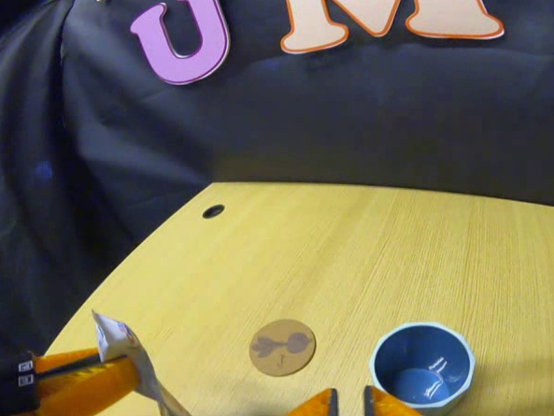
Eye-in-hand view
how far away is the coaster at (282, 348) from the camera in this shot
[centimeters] That's 32.6 cm.
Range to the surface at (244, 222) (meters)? It's 0.643 m away.
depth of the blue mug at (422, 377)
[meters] 0.223 m from the camera.
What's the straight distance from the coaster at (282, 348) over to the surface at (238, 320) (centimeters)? Roughly 9.3 cm.
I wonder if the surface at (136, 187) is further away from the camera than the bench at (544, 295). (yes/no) Yes
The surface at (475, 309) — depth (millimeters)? About 284 mm from the camera.
